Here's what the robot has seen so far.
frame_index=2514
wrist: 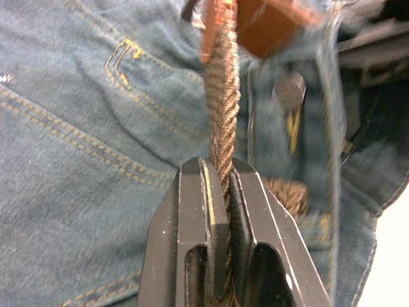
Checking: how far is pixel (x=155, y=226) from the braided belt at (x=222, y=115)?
~4.1 centimeters
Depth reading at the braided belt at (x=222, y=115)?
~8.4 centimeters
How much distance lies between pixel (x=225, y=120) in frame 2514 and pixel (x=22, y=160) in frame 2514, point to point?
~12.1 centimeters
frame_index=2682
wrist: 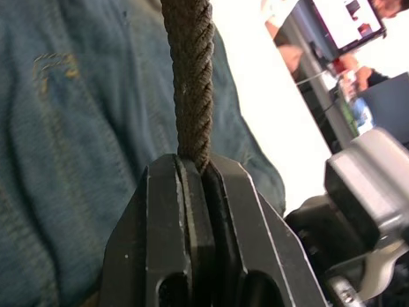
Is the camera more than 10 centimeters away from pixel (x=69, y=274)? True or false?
true
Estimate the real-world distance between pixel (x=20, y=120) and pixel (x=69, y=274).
~8.3 centimeters
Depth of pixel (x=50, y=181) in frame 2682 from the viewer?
~17.4 centimeters
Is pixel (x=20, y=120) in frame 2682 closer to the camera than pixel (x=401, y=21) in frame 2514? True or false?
false
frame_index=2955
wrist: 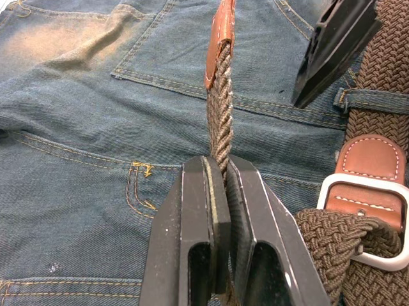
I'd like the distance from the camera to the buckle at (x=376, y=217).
~12.6 centimeters
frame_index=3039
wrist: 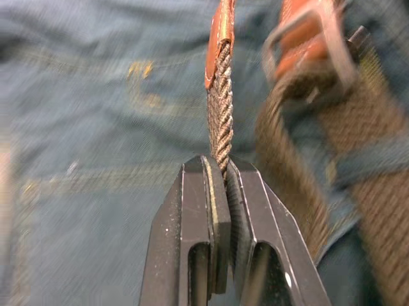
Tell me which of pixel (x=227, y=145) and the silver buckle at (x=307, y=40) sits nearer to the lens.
pixel (x=227, y=145)
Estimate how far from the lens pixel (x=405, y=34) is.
~13.3 centimeters
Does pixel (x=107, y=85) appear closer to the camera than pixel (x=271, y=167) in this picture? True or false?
false
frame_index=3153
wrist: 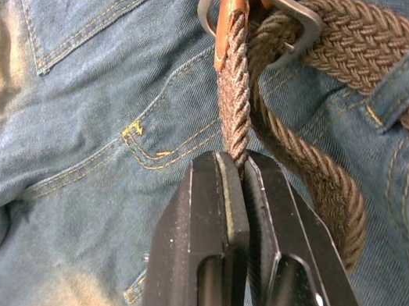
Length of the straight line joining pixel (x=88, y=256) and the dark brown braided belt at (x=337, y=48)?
~22.1 centimeters
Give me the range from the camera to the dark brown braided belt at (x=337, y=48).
~11.2 centimeters
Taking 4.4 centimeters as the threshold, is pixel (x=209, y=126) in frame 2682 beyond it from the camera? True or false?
true
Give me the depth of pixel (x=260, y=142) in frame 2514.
~13.2 centimeters
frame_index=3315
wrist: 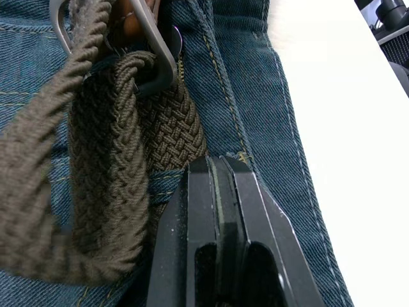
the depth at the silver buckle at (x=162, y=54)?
~8.3 centimeters
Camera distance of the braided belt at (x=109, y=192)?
~7.0 centimeters
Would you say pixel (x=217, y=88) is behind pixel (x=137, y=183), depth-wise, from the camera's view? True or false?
true
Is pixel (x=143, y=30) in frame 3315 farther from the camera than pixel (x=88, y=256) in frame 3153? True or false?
false
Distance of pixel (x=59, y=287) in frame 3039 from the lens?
~15.2 centimeters
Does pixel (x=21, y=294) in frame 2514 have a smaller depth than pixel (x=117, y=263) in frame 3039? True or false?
true
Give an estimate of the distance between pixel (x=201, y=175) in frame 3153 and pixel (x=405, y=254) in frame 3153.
~10.2 centimeters
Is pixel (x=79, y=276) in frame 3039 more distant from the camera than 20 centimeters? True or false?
false
